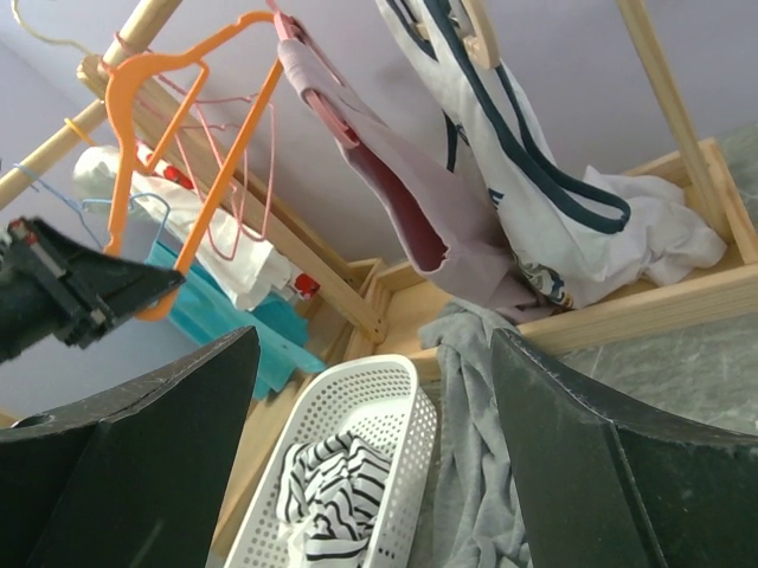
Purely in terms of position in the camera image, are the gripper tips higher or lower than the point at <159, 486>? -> higher
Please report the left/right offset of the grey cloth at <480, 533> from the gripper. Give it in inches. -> 3.8 to the right
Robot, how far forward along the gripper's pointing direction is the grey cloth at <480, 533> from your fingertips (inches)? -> 0.8
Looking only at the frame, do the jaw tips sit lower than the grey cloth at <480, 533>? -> no
